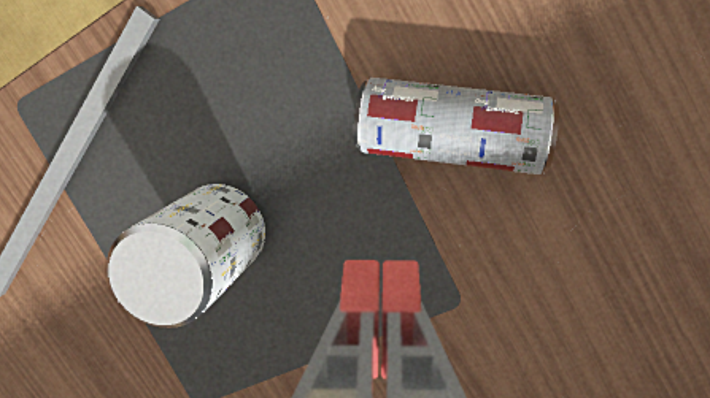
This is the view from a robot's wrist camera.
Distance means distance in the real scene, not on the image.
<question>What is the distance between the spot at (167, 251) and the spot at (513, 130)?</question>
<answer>Approximately 23.6 cm</answer>
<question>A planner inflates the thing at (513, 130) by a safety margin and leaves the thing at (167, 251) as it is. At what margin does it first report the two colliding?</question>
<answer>Approximately 10.4 cm</answer>
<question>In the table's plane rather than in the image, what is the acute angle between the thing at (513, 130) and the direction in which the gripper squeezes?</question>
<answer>Approximately 5°</answer>
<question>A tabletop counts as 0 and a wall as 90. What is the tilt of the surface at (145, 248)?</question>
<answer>Approximately 0°</answer>
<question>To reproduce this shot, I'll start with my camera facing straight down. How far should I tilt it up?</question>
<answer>Approximately 20°</answer>
